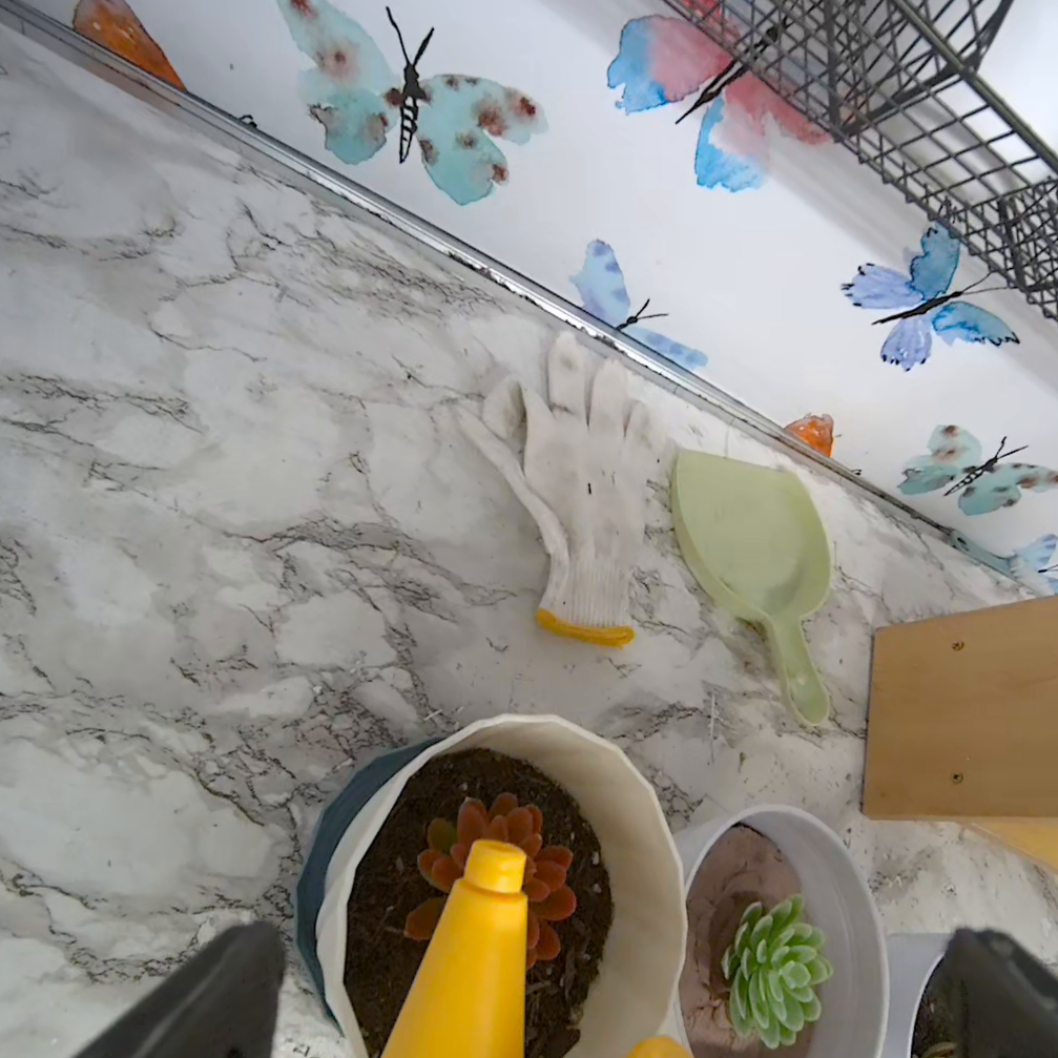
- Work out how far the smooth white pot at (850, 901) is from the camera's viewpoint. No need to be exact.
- In this image, the depth of the smooth white pot at (850, 901) is roughly 36 cm.
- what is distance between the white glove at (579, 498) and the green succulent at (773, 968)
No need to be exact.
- The distance separating the white glove at (579, 498) and the green succulent at (773, 968) is roughly 27 cm.
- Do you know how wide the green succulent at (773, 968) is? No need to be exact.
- The physical width of the green succulent at (773, 968) comes out to 5 cm.
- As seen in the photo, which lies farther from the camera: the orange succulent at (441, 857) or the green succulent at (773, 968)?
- Looking at the orange succulent at (441, 857) and the green succulent at (773, 968), the one further back is the green succulent.
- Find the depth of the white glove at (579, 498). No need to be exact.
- The camera sees the white glove at (579, 498) at a depth of 47 cm.
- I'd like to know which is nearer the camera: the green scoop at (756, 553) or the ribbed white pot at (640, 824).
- In the comparison between the green scoop at (756, 553) and the ribbed white pot at (640, 824), the closer to the camera is the ribbed white pot.
